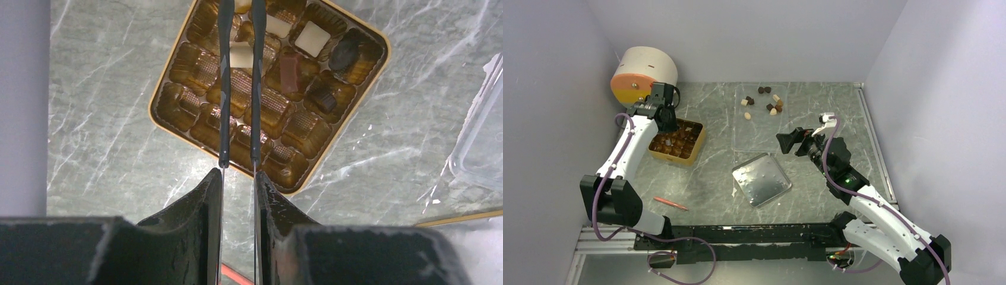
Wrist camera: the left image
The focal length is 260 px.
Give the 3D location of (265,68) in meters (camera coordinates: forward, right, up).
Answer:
(0.250, 0.014, 0.074)

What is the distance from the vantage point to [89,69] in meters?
0.317

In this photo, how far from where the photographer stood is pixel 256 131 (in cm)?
15.1

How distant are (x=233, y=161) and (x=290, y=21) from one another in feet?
0.485

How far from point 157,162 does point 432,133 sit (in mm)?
340

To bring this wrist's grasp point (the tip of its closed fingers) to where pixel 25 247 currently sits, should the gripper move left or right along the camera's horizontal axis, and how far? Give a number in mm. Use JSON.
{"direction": "left", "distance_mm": 23}

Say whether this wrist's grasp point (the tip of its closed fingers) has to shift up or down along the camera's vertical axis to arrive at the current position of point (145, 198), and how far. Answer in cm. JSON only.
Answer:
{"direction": "down", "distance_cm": 5.8}

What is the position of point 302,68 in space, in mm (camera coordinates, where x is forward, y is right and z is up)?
(246, 50, 72)

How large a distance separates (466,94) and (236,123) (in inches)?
10.14

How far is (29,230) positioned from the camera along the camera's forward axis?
1.34 inches

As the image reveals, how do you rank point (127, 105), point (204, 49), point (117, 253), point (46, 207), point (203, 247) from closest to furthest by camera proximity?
point (117, 253) → point (203, 247) → point (204, 49) → point (127, 105) → point (46, 207)

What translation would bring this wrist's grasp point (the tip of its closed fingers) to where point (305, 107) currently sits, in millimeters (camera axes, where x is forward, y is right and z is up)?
(106, 60, 54)

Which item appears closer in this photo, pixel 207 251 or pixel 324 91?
pixel 207 251

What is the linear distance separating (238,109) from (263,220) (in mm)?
195

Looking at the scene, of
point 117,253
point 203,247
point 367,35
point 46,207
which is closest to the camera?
point 117,253

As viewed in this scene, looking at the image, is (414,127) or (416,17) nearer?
(416,17)

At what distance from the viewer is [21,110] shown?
317 mm

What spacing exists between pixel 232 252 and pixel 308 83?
25.5cm

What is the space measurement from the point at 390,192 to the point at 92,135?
0.393 metres

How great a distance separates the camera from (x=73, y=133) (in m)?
0.341

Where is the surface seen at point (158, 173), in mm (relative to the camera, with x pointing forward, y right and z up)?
(343, -124, -39)

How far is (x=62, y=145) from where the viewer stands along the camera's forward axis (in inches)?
13.67

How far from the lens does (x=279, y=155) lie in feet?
0.899

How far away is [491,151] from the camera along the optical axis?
294 mm

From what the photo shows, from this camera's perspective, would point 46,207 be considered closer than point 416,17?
No

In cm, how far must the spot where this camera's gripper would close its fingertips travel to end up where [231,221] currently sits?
22.0

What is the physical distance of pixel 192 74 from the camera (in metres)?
0.262
